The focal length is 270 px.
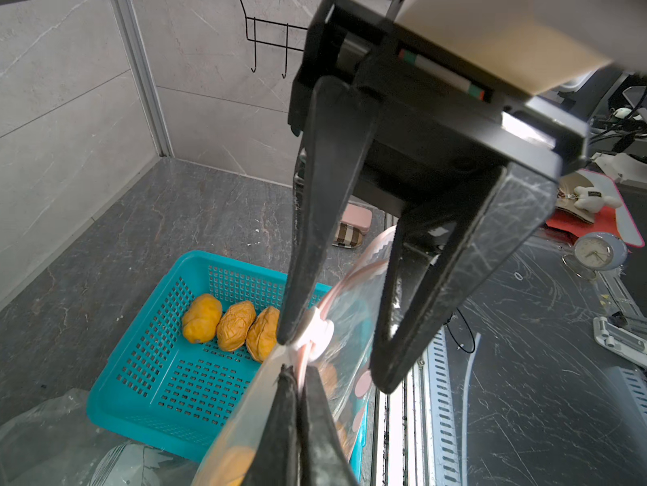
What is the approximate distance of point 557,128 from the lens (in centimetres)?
9.1

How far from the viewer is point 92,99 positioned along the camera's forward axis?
57.2 cm

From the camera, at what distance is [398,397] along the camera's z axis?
497 mm

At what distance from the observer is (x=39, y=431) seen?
1.112ft

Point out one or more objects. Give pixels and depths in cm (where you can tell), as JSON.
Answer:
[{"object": "white slider", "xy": [315, 332]}, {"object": "basket", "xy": [148, 379], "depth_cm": 41.5}]

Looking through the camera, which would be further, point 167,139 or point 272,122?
point 167,139

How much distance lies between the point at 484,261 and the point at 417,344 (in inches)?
1.11

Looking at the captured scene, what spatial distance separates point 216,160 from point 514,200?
0.908 m

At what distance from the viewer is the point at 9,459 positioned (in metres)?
0.314

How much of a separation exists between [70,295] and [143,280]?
0.431 ft

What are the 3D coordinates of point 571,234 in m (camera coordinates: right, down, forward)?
(0.710, -0.026, 0.851)

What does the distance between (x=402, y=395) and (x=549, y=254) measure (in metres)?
0.587

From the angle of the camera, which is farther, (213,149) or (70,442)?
(213,149)

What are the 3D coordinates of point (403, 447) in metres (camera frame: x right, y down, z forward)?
(0.123, 0.301, 0.454)

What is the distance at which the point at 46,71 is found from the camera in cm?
46.9

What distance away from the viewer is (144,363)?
40.6cm

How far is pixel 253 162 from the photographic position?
0.835 metres

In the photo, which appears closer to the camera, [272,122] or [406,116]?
[406,116]
